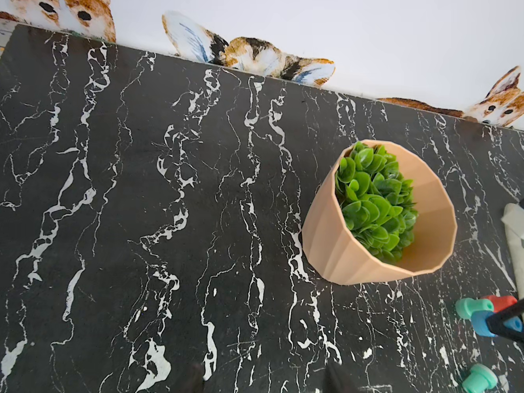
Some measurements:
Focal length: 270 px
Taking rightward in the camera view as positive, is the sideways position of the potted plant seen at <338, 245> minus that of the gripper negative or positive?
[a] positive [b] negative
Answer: [a]
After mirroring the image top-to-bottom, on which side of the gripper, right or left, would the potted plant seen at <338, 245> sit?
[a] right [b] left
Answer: [a]
